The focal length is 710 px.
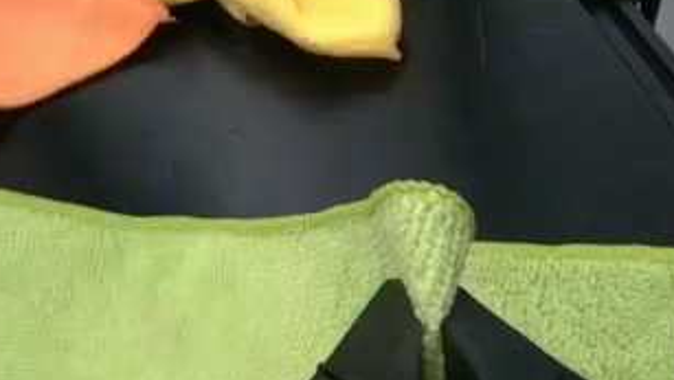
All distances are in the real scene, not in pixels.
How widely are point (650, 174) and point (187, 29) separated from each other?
0.210 metres

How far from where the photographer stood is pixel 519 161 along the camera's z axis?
24.6 centimetres

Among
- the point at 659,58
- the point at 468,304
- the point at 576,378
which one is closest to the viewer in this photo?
the point at 576,378

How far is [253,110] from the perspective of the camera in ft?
0.944

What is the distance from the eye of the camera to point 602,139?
9.67 inches

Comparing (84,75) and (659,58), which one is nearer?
(659,58)

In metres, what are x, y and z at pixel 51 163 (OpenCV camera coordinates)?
(-0.115, -0.011, 0.291)

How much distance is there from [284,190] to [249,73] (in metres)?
0.068

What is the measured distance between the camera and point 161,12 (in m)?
0.320

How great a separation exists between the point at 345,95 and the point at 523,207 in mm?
88

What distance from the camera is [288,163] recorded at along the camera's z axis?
0.266m

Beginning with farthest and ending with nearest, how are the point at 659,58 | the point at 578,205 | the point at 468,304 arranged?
the point at 659,58
the point at 578,205
the point at 468,304

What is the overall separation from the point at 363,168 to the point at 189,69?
0.102 m

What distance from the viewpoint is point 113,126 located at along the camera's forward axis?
0.298 metres

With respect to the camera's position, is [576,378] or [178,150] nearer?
[576,378]

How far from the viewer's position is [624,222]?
223 millimetres

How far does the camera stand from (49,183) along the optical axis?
0.284 metres

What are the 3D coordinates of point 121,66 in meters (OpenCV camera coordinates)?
(-0.096, -0.055, 0.322)

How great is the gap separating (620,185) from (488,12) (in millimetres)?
104

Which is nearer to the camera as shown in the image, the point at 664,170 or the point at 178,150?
the point at 664,170

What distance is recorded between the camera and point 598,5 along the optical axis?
29.7 cm

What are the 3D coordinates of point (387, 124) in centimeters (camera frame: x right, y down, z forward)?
(1.9, -2.5, 27.0)

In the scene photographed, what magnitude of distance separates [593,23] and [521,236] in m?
0.109
